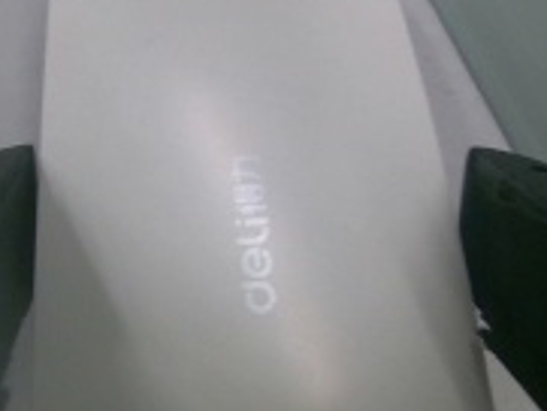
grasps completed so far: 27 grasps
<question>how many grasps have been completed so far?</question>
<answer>27 grasps</answer>
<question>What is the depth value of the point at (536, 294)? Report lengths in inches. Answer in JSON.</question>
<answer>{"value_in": 3.1}</answer>
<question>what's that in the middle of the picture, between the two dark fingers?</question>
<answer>it's a smooth, pale grey object with rounded-off shading and white lettering on it.</answer>
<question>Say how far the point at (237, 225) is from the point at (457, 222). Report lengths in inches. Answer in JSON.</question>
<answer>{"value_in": 1.2}</answer>
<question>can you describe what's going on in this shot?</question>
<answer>it's a blurry close-up of a pale, smooth surface with a brand name printed in white. dark gripper fingers show at the left and right edges, and there's a greenish area in the top right corner.</answer>
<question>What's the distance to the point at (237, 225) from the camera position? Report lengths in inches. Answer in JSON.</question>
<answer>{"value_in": 3.3}</answer>
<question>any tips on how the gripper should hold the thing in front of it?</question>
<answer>grip gently by both sides</answer>
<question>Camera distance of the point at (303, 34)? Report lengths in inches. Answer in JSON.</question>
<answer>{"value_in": 3.7}</answer>
